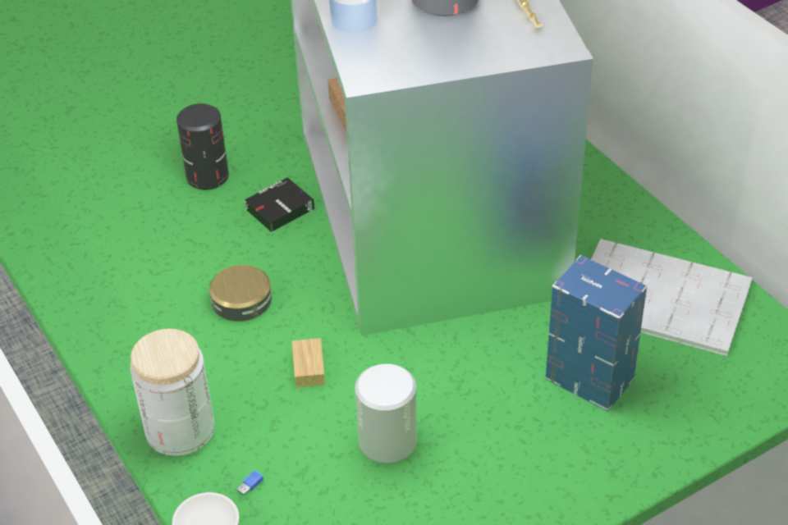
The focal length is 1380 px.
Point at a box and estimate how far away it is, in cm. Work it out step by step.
Pixel: (594, 331)
Opposite edges: (549, 326), (638, 339)
Apparent size = sqrt((638 - 549)^2 + (339 - 326)^2) = 90 px
Actual size: about 11.3 cm
Distance from the camera = focal length * actual size / apparent size = 1380 * 11.3 / 90 = 173.3 cm
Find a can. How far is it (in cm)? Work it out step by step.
Pixel: (387, 413)
Opposite edges: (384, 364), (387, 462)
Apparent size = sqrt((387 - 384)^2 + (462 - 364)^2) = 98 px
Actual size: about 12.5 cm
Distance from the camera = focal length * actual size / apparent size = 1380 * 12.5 / 98 = 176.0 cm
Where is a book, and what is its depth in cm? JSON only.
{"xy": [681, 296], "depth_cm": 191.5}
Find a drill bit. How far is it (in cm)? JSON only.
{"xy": [529, 12], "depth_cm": 171.2}
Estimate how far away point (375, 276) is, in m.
1.817
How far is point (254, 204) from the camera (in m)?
2.058
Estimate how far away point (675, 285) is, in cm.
193.0
